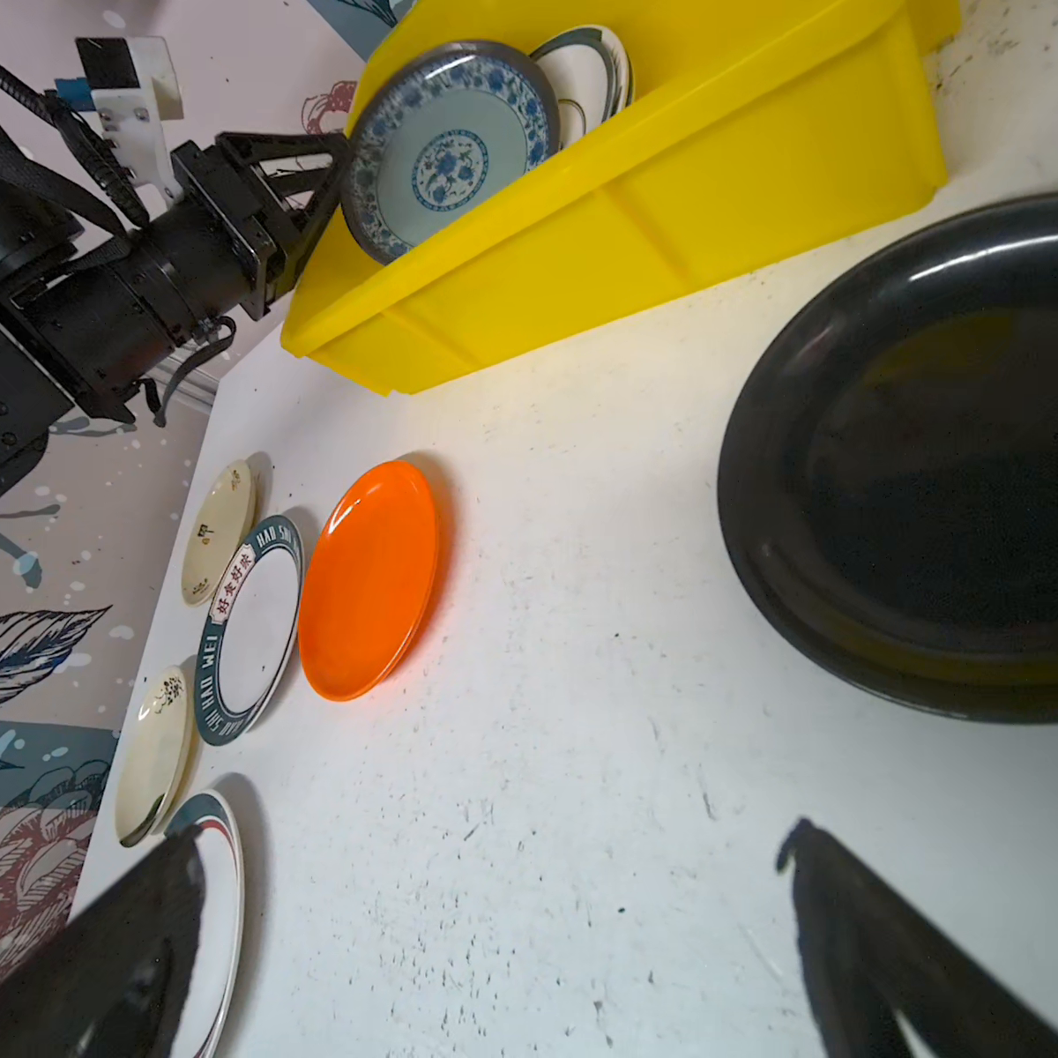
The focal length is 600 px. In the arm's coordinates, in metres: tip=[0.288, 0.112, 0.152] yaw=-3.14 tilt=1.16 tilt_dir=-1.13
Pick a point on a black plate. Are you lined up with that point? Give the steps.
Black plate: pixel (1047, 458)
Where the gripper would land if lowered straight down: (821, 875)
Offset right in the image ≈ 0.090 m
Offset up in the image ≈ 0.100 m
Image right, in the arm's axes = (cos(yaw), sin(yaw)) = (cos(-3.14), sin(-3.14)) = (-1.000, -0.002)
Image up, in the arm's axes = (-sin(yaw), cos(yaw)) = (0.002, -1.000)
Move = offset right × image right + offset up × image up = 0.090 × (-1.000, -0.002) + 0.100 × (0.002, -1.000) = (-0.090, -0.100) m
Goal = tip + move = (0.288, 0.112) + (-0.090, -0.100) = (0.198, 0.012) m
Distance to move = √((-0.090)² + (-0.100)²) = 0.135 m
Lined up (within 0.02 m)? 0.135 ≥ 0.02, so no
